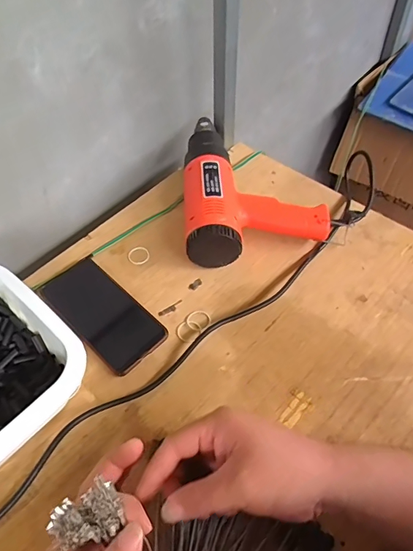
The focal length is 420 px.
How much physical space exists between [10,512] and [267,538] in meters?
0.238

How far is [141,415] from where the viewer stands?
444 mm

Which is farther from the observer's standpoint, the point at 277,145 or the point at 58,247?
the point at 277,145

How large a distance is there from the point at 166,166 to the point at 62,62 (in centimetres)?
27.5

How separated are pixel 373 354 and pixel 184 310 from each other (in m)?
0.225

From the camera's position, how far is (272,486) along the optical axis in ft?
0.983

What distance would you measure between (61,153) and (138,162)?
0.153 m

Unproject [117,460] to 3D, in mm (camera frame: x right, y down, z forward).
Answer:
(-72, 150, 340)

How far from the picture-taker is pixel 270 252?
0.573 m

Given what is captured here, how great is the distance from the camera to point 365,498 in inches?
12.20

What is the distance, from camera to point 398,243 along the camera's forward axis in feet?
1.906

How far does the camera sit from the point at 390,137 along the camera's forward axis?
1.181 meters

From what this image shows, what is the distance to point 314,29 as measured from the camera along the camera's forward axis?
3.027 ft

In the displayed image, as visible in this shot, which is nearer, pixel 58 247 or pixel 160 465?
pixel 160 465

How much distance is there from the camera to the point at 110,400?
0.459 meters

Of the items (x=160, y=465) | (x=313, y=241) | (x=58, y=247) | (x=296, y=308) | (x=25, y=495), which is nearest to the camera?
(x=160, y=465)

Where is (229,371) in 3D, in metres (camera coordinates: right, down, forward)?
(0.026, 0.108, 0.472)

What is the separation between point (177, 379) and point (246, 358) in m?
0.082

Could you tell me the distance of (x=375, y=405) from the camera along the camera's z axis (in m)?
0.445

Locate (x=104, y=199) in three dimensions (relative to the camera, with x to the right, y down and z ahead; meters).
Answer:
(-0.166, -0.123, 0.684)

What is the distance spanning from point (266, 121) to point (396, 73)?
0.559 metres

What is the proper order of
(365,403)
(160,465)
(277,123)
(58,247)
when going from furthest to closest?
(277,123) → (58,247) → (365,403) → (160,465)

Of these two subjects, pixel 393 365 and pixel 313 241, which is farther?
pixel 313 241
